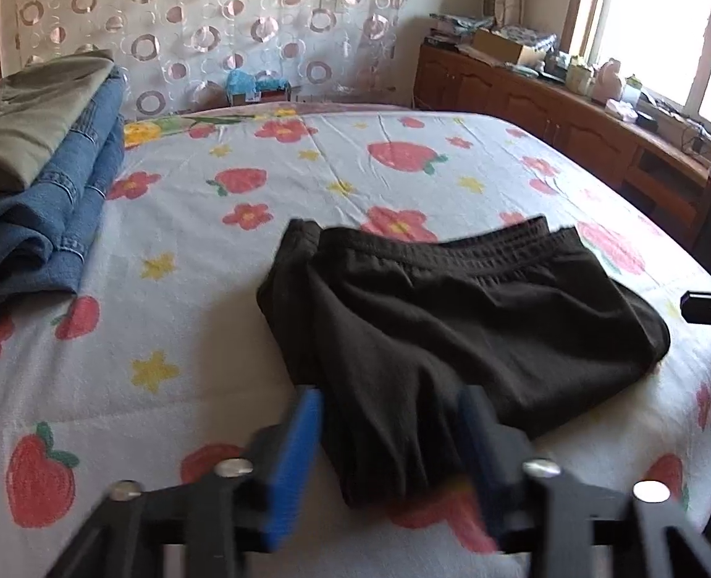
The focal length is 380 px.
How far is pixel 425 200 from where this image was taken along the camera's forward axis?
1.024 ft

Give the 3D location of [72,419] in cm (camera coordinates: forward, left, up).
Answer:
(14.0, 13.9, -6.0)

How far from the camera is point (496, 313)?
18.4 centimetres

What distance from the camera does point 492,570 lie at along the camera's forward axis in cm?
11.2

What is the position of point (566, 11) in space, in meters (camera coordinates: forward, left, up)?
(1.443, -1.100, 1.549)

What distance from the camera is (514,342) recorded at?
177 mm

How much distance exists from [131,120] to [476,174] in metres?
2.080

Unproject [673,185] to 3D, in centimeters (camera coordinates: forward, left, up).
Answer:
(96.9, -111.0, 38.9)

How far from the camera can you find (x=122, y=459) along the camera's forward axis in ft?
0.434

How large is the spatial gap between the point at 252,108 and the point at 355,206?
4.220 ft

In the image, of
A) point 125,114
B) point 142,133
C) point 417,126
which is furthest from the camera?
point 125,114

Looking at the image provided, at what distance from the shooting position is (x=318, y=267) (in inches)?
7.30

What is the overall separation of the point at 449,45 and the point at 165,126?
5.410 feet

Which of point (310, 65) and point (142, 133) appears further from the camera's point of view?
point (310, 65)

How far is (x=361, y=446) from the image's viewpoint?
0.128 metres

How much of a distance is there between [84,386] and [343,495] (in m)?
0.139

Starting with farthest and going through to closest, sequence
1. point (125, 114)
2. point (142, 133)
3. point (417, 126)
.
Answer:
1. point (125, 114)
2. point (142, 133)
3. point (417, 126)

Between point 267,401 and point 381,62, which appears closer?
point 267,401

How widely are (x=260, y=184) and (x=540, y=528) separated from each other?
12.13 inches

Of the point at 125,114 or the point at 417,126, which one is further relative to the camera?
the point at 125,114

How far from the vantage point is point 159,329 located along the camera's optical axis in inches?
7.38

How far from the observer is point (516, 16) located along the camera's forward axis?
5.520 feet

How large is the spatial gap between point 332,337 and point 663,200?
4.586 feet
